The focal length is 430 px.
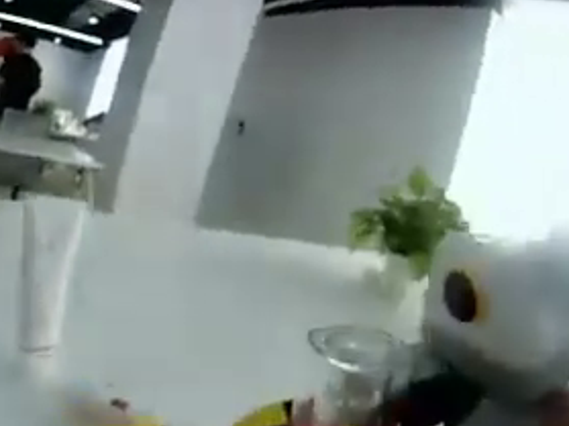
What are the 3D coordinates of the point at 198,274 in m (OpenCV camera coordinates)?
(-0.179, 0.128, 0.887)

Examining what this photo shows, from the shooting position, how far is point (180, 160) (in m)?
2.894

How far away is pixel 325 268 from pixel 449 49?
198.4cm

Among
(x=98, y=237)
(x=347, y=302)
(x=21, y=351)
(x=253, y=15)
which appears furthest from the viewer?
(x=253, y=15)

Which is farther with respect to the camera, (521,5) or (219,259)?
(521,5)

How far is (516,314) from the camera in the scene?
0.483 feet

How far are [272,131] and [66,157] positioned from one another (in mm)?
1640

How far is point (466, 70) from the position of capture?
246.1cm

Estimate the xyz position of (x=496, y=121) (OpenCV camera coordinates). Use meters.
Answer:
(1.275, -0.556, 2.331)

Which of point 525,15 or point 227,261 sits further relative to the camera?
point 525,15

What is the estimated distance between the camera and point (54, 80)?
4584 mm

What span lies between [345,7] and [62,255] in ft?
10.844

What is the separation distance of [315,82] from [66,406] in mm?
3158

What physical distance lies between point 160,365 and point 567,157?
2.375 m

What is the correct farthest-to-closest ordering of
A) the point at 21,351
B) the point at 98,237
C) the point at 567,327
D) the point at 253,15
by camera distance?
the point at 253,15 → the point at 98,237 → the point at 21,351 → the point at 567,327

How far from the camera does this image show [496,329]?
0.506ft

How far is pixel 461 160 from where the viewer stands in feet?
8.083

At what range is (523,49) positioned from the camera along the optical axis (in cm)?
223.1

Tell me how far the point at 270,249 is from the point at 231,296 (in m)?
0.546

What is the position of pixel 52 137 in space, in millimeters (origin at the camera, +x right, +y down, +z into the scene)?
(-1920, -650, 3188)

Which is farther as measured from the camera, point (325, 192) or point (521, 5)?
point (325, 192)

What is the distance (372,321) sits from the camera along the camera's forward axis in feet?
3.030

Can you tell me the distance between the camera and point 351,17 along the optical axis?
3076mm
